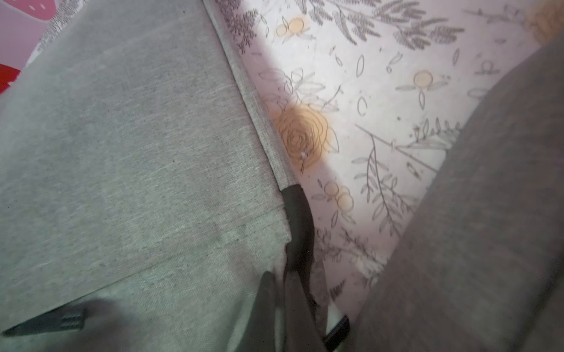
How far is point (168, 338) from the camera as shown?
0.100 metres

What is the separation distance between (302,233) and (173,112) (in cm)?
9.6

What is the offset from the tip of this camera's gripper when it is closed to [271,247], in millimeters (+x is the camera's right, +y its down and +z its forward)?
(-4, -16, 5)

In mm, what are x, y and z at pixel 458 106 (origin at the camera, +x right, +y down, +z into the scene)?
(88, -31, 97)

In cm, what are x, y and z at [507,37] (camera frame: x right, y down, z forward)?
(11.1, -6.2, 9.5)

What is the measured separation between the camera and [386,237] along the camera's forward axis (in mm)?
101

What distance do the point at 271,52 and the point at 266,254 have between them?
0.392ft

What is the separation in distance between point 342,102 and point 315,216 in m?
0.063

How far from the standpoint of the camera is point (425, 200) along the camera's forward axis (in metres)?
0.092

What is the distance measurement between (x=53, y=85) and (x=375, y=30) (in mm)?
217

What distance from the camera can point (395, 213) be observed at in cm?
10.0

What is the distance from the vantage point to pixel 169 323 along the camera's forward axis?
0.100 m

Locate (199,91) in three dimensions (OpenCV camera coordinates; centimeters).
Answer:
(-4.7, -4.6, 11.7)

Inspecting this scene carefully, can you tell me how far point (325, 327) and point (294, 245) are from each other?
4.4 centimetres

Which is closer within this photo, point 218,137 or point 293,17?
point 218,137

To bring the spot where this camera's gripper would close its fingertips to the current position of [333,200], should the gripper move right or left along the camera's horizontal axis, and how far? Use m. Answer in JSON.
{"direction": "right", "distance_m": 0.030}

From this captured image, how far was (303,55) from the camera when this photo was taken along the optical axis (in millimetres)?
126

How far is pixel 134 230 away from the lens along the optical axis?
10.4cm

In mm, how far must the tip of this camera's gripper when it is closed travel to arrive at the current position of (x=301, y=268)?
13

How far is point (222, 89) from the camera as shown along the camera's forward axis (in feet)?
0.381

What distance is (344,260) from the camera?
0.106 meters

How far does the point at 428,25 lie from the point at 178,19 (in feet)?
0.504

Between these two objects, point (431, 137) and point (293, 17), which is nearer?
point (431, 137)

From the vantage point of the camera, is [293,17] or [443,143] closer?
[443,143]

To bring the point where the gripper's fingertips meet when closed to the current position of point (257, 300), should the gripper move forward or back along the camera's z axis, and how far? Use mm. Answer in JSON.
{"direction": "back", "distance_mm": 20}
